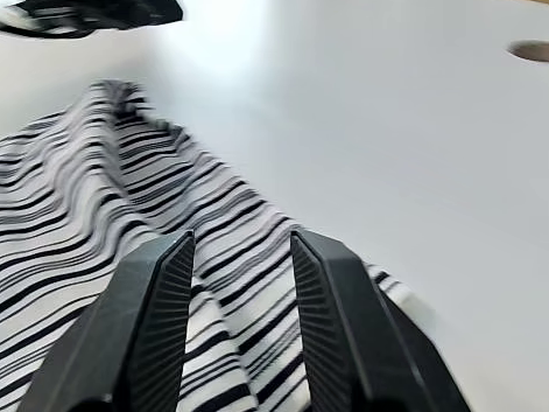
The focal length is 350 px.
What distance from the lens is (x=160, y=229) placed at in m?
0.179

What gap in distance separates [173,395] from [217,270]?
0.296ft

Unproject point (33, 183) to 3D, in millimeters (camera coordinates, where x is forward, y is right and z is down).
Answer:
(208, -148, -14)

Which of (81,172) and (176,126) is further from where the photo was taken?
(176,126)

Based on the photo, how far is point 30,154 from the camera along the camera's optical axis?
22.9cm

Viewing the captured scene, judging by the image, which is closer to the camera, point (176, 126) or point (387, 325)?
point (387, 325)

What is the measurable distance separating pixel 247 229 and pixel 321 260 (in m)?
0.103

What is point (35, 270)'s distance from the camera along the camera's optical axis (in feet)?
0.533

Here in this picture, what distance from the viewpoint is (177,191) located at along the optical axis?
20.0cm

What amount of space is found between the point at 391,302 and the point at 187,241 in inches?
2.02

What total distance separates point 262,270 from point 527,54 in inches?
11.62

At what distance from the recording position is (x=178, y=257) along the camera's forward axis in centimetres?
8.2

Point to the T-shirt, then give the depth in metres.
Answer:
(51, 256), 0.168 metres

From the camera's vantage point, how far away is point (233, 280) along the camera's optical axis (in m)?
0.156

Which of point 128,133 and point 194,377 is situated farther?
point 128,133

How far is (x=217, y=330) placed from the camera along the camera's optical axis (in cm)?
13.3

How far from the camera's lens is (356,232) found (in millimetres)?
171

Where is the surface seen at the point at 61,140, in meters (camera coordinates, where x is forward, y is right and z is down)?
(0.228, -0.142, -0.044)
